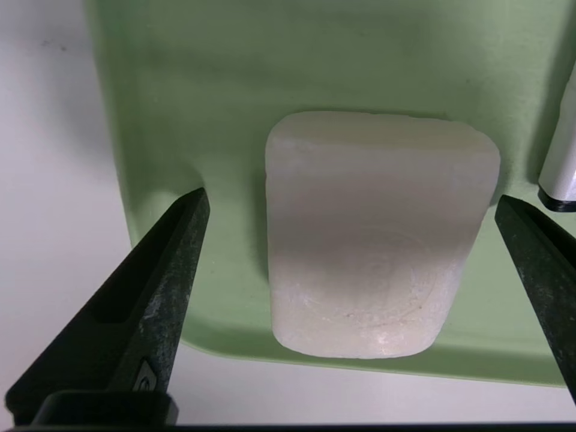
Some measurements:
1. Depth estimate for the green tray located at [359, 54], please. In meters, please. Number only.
0.102
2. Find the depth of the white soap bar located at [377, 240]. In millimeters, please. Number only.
105
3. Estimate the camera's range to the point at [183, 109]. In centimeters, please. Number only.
11.6
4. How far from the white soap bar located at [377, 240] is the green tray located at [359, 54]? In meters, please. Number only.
0.050
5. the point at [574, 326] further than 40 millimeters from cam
Yep
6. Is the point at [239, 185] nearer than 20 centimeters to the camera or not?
Yep
